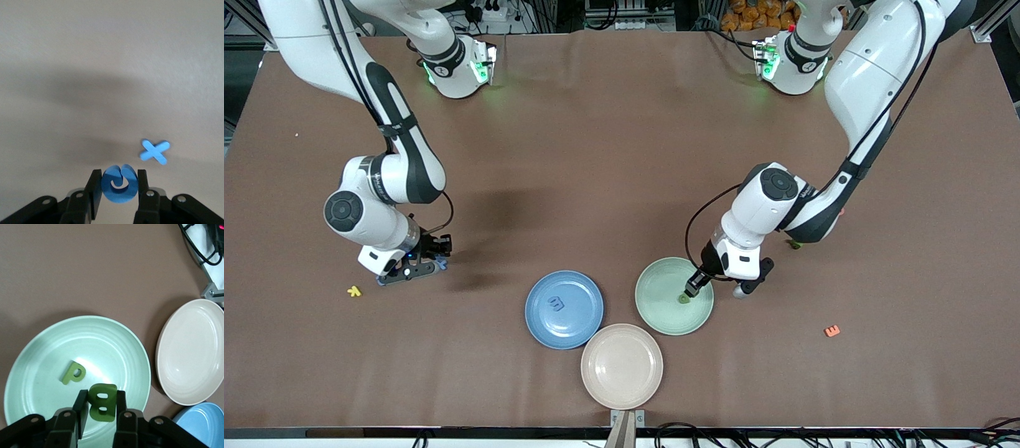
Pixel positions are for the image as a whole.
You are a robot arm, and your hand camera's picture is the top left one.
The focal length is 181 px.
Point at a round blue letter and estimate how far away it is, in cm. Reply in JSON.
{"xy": [119, 183], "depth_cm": 14.4}
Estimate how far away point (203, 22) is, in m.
0.191
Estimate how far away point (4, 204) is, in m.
0.236
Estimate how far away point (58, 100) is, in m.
0.210
